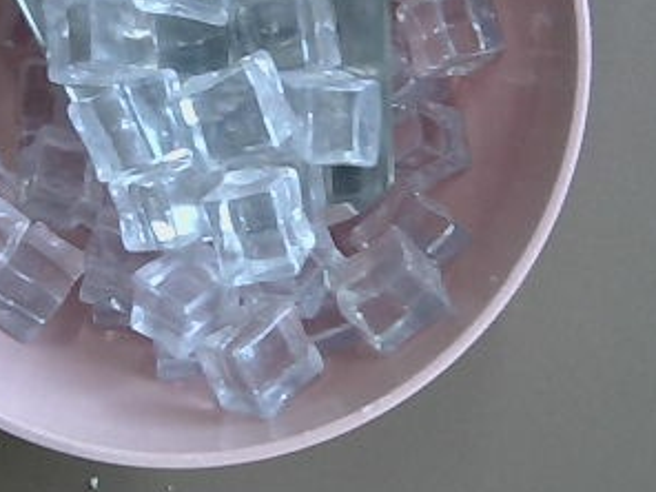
**Question:** please estimate depth for pixel [114, 413]
(a) 0.270 m (b) 0.512 m
**Answer:** a

**Question:** Depth of pixel [533, 242] from the viewer?
(a) 0.135 m (b) 0.251 m (c) 0.039 m (d) 0.072 m
**Answer:** b

**Question:** I need to know which is nearer the camera, pixel [211, 490] or pixel [291, 400].
(a) pixel [291, 400] (b) pixel [211, 490]
**Answer:** a

**Question:** Pixel [191, 269] and pixel [579, 224]: which one is nearer to the camera?
(a) pixel [579, 224] (b) pixel [191, 269]
**Answer:** b

